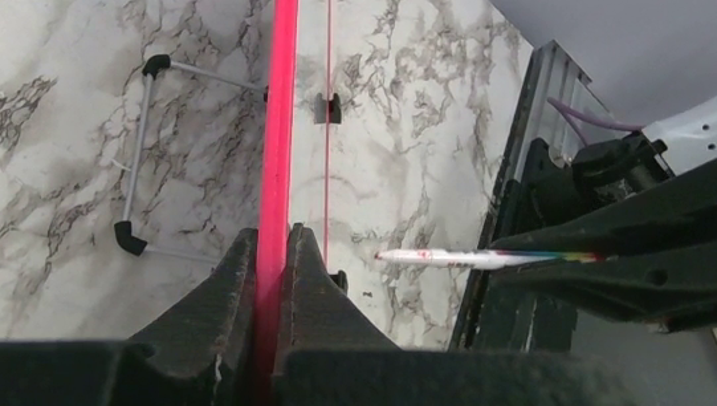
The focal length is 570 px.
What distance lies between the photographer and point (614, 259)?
297 millimetres

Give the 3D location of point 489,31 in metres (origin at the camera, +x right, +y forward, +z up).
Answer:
(0.173, 0.770, 0.229)

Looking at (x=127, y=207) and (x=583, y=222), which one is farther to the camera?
(x=127, y=207)

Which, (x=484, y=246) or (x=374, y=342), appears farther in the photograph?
(x=484, y=246)

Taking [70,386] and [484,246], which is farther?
[484,246]

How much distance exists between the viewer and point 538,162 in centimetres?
69.9

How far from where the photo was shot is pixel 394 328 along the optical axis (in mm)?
480

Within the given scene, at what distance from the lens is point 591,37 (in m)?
0.832

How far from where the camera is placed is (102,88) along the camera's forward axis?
38.4 centimetres

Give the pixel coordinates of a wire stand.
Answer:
(133,162)

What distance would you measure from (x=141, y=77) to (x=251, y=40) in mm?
118

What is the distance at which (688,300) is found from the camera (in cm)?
28.9

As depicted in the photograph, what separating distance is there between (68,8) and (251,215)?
0.201 metres

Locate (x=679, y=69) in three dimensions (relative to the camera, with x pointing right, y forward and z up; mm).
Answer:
(443, 827, 186)

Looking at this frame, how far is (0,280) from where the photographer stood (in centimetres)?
30.5

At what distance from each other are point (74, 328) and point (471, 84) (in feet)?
1.711

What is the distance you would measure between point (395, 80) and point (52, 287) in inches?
15.58

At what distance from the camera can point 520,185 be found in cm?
65.9
